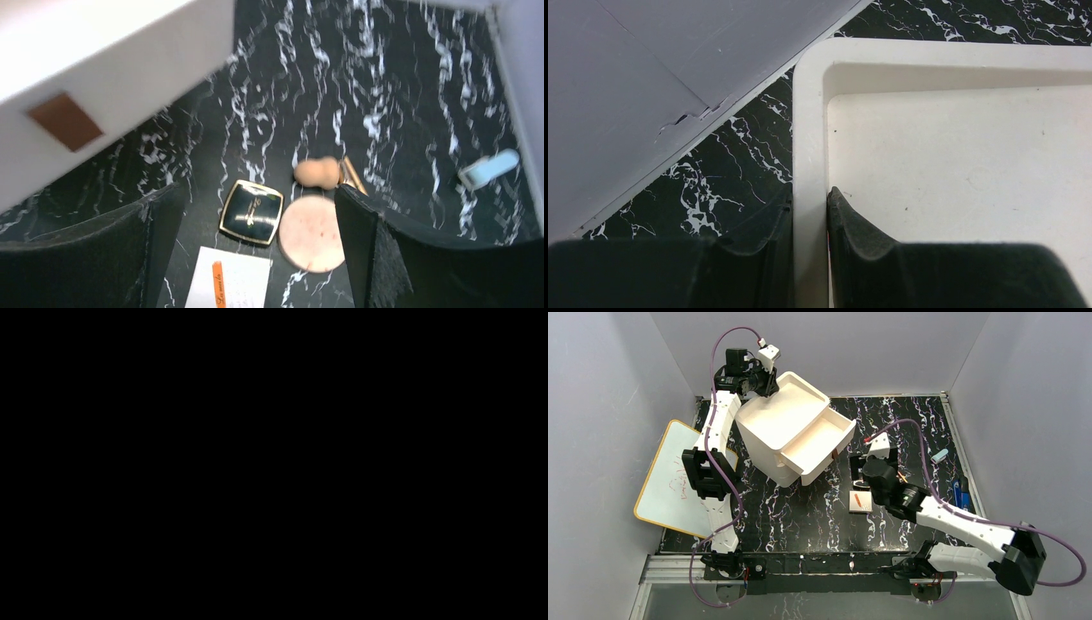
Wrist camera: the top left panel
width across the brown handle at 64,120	0.8 in.
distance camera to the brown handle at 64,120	5.7 in.
